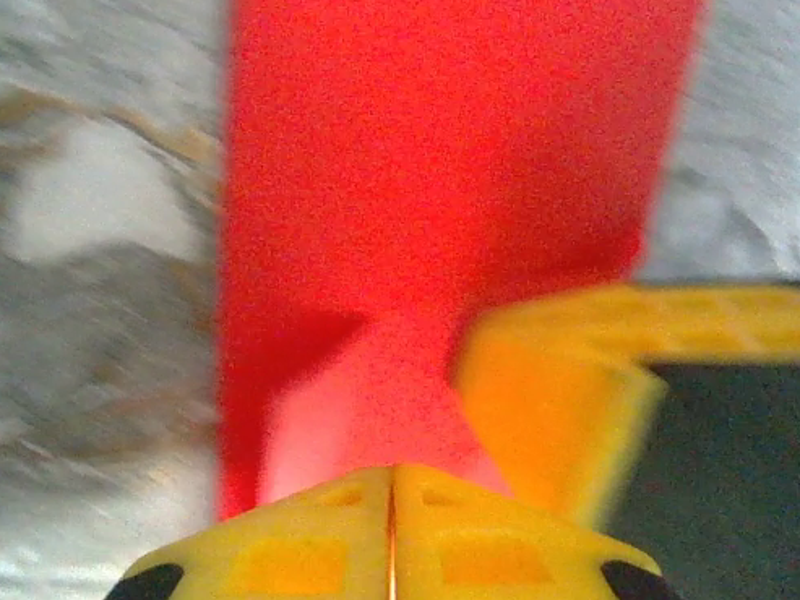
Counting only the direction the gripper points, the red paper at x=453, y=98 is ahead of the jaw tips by 3 cm.
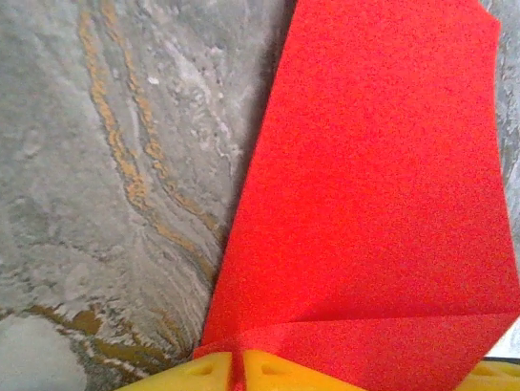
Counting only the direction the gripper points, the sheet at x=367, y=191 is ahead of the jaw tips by 3 cm.
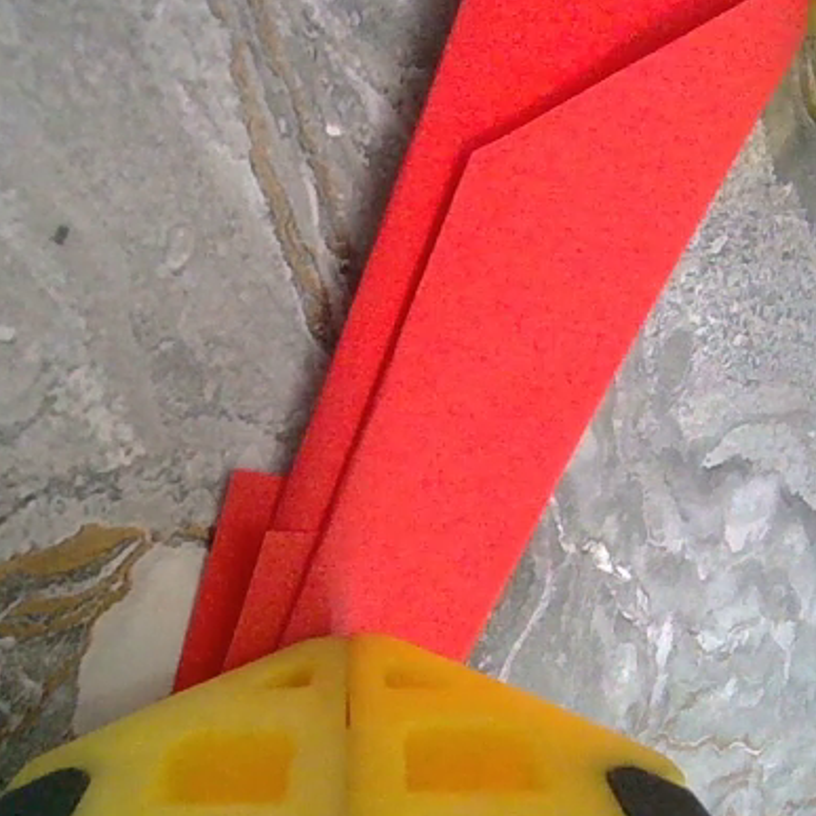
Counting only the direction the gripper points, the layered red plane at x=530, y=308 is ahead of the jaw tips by 3 cm.
